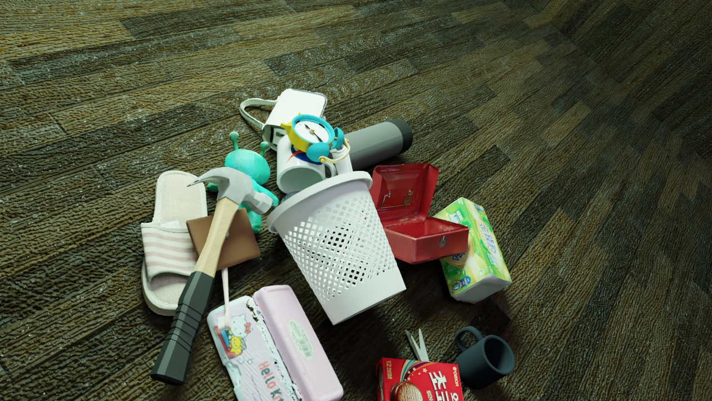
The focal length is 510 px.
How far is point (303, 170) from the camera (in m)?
0.947
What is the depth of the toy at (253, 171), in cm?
91.5
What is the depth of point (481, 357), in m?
0.880
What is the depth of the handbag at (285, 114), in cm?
107.3
